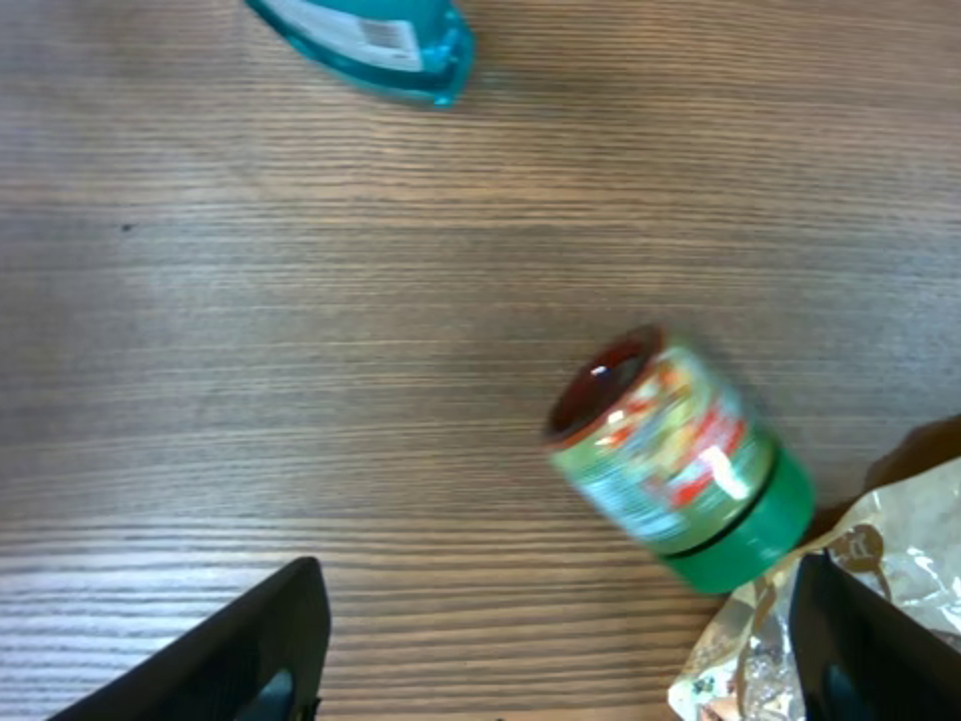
Operator: the bottle @ 663,447 broader than 0.041 meters
Robot: yes
Operator: Estimate the actual length of the bottle @ 663,447.
Robot: around 0.103 meters
